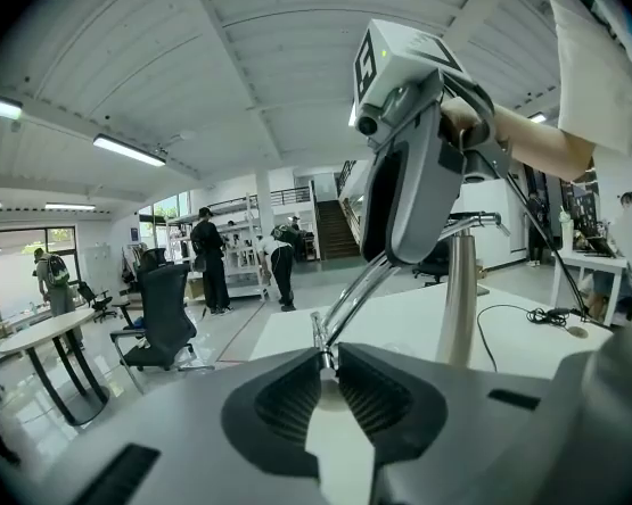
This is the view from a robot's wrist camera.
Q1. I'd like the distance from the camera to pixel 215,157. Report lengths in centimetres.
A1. It's about 308.9 cm away.

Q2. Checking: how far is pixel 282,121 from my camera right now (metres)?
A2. Its depth is about 2.432 m.

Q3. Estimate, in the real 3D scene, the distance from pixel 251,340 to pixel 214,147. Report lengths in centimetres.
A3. The distance is about 331.1 cm.

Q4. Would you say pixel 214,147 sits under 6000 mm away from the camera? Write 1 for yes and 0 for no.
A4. 1

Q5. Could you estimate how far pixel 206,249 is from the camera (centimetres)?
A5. I'd say 263.4 cm.

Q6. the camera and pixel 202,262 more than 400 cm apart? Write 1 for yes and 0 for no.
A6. 0

